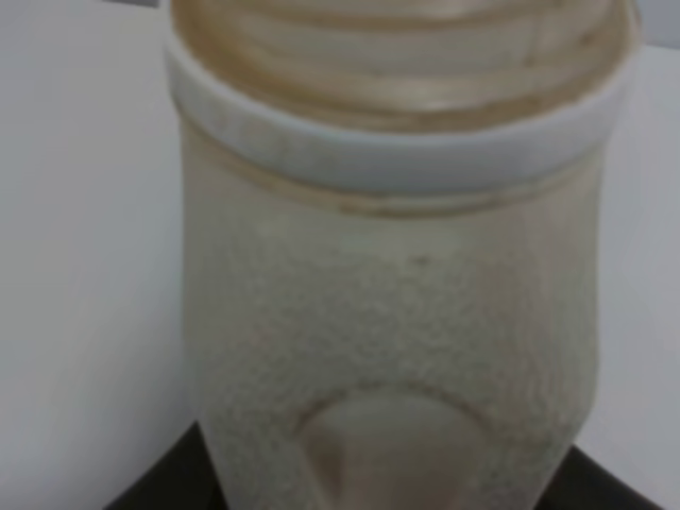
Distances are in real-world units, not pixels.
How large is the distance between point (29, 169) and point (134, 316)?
95 mm

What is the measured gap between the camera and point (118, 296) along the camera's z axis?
21.0cm

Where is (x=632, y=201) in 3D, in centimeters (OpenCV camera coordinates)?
(10.0, -2.0, 21.9)

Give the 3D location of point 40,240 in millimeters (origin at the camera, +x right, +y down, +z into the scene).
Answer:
(-106, -7, 230)

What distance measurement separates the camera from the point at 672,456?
0.163 m

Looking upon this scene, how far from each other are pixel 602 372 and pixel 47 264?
0.594 ft

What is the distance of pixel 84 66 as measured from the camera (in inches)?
11.82

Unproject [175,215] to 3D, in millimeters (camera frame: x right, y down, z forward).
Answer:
(-59, -16, 232)

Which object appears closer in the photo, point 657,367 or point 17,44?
point 657,367

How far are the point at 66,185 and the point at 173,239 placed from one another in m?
0.057

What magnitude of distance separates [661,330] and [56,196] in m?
0.213

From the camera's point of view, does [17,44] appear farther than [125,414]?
Yes

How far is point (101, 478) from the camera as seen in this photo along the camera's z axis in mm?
171

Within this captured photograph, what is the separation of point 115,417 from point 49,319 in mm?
46

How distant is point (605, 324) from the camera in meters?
0.189

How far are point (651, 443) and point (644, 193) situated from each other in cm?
9.2

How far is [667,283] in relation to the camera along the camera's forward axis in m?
0.197

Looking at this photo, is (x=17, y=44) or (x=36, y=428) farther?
(x=17, y=44)

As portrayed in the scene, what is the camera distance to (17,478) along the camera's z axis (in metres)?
0.172

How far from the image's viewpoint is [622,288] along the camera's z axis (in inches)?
7.75

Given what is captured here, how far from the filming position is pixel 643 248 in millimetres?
206
